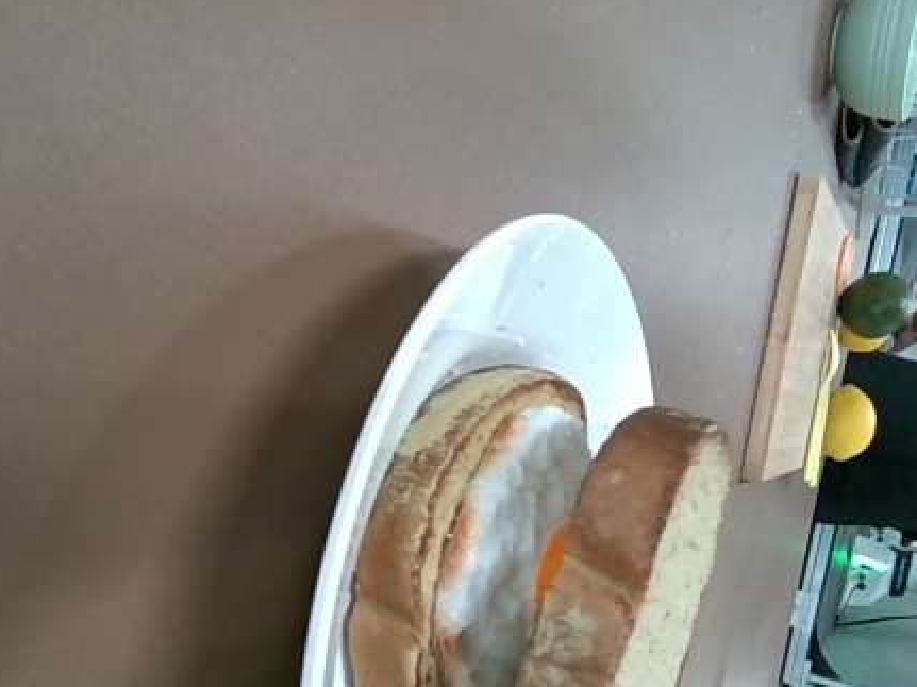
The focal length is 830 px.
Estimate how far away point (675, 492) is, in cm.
16.4
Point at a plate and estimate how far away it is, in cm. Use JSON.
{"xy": [541, 298], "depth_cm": 20.9}
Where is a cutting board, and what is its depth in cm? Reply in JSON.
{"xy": [801, 320], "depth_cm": 65.9}
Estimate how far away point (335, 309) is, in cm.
18.5
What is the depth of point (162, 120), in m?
0.137
